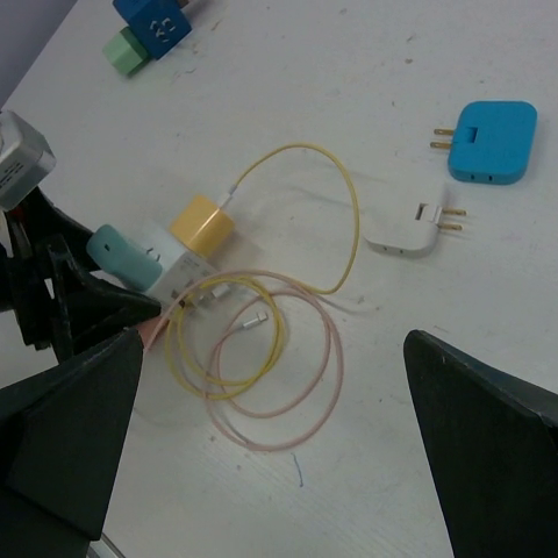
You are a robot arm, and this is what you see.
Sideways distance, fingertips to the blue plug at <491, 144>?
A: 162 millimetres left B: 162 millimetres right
B

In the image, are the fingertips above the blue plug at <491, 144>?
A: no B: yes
A

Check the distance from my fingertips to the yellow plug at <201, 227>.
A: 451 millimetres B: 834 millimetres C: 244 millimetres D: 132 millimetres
C

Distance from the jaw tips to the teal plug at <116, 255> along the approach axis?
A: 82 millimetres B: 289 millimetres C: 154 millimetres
C

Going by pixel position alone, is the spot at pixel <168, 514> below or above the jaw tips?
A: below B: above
A

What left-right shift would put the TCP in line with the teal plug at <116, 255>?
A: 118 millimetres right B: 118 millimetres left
B

